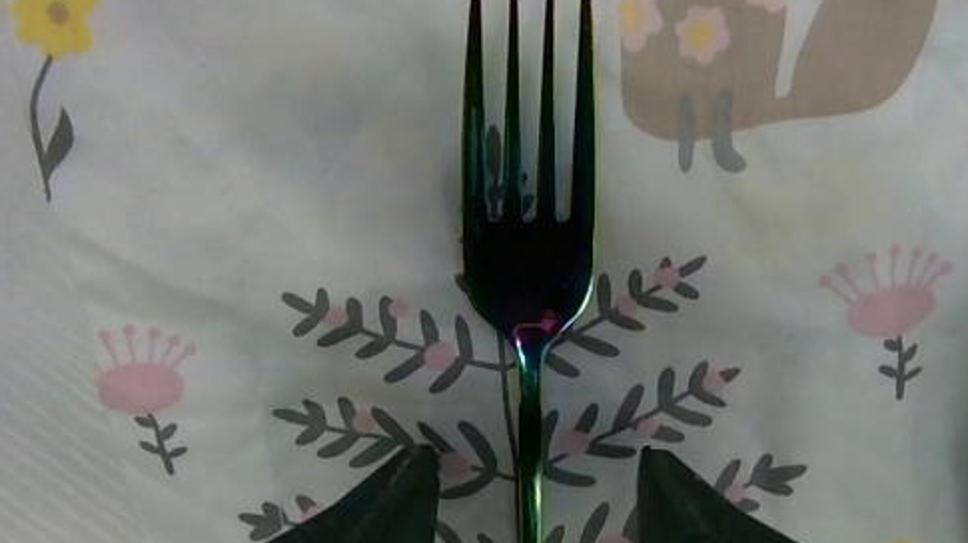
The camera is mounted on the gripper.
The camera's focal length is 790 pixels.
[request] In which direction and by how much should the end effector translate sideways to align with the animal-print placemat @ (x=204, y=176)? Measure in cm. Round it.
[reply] 6 cm to the left
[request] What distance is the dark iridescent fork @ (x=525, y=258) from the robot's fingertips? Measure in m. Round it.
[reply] approx. 0.04 m
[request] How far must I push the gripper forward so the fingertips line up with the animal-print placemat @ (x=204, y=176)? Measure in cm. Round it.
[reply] approx. 3 cm
